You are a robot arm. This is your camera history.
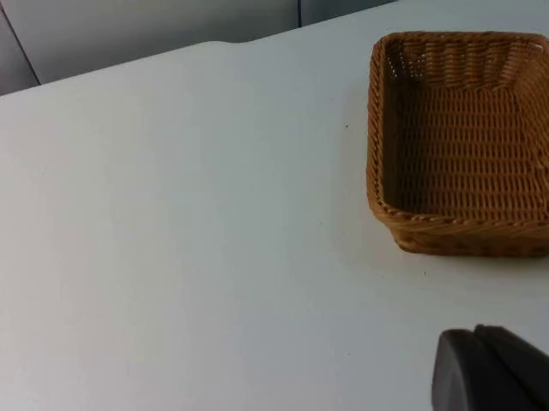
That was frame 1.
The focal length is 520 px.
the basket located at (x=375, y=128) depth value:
20.3 inches
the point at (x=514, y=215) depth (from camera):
19.6 inches
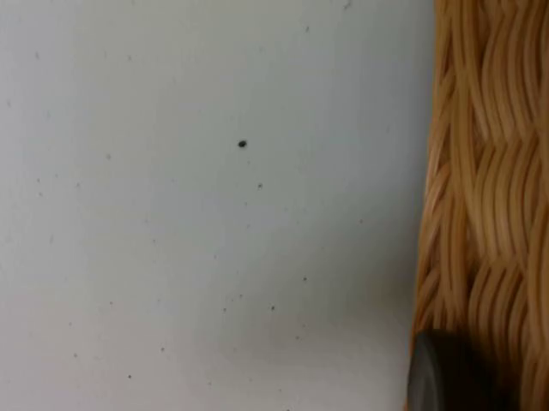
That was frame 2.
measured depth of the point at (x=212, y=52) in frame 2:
5.2 inches
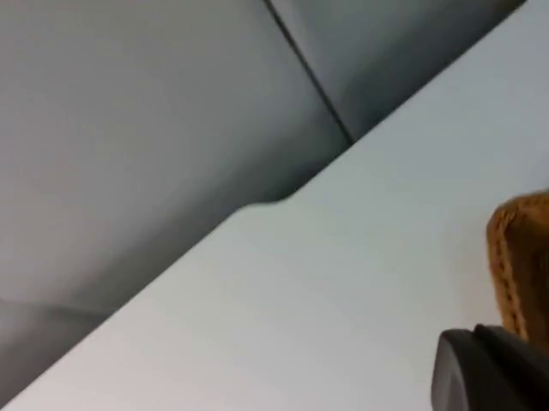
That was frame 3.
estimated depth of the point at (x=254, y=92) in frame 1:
26.5 inches
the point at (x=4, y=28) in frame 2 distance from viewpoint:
4.9 inches
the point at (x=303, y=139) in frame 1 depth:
23.8 inches
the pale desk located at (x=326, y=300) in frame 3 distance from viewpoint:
20.3 inches
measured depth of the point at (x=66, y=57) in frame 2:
5.0 inches
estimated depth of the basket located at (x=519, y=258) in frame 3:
16.7 inches
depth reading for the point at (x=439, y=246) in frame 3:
19.4 inches
